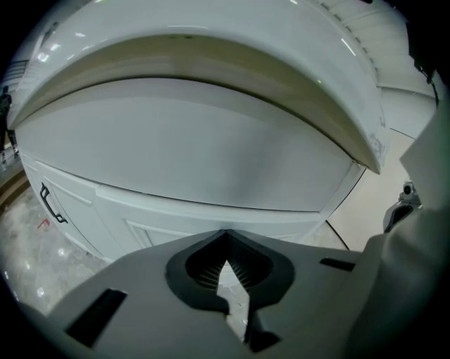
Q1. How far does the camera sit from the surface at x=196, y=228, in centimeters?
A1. 11.3 centimeters

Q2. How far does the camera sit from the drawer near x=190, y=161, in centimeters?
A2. 8.8 centimeters

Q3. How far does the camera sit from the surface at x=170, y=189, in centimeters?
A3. 10.1 centimeters

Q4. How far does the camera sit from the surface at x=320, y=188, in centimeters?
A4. 11.1 centimeters

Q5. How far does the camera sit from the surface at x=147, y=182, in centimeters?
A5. 9.7 centimeters

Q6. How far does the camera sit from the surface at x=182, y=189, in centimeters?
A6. 10.3 centimeters

